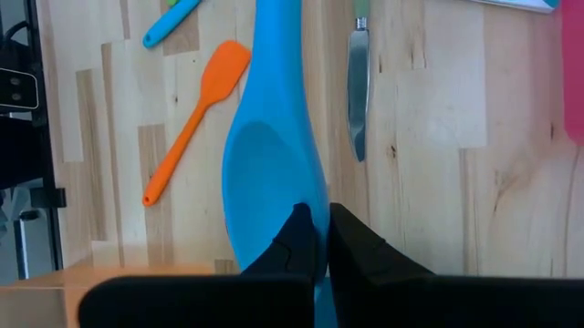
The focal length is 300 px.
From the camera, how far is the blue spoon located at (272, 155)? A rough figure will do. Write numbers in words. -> eleven centimetres
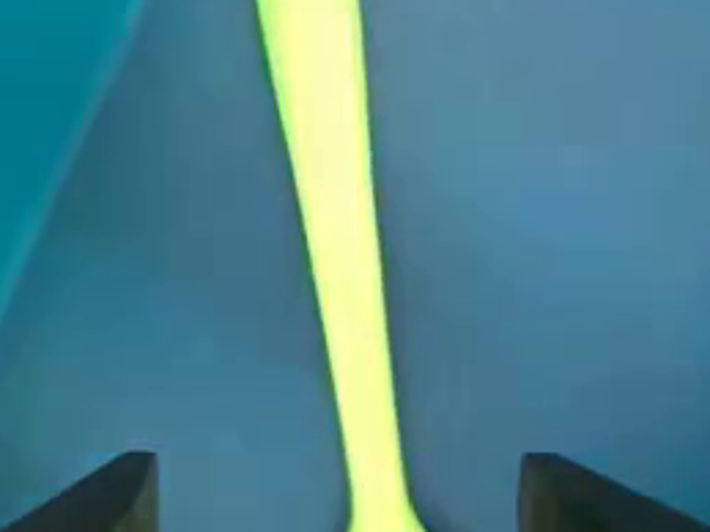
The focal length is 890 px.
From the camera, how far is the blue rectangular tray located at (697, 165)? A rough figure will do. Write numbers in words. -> seventeen centimetres
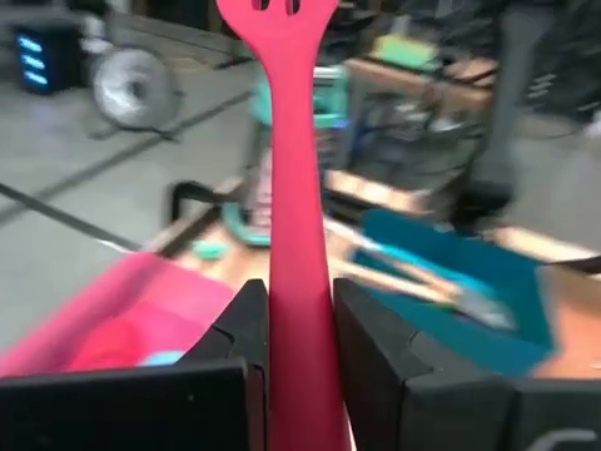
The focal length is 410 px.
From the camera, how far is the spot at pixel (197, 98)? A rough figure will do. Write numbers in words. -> three hundred fifty-three centimetres
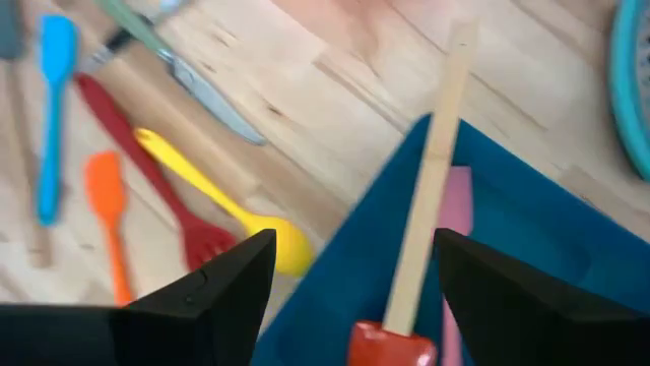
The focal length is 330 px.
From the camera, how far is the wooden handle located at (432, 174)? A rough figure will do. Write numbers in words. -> twenty-one centimetres
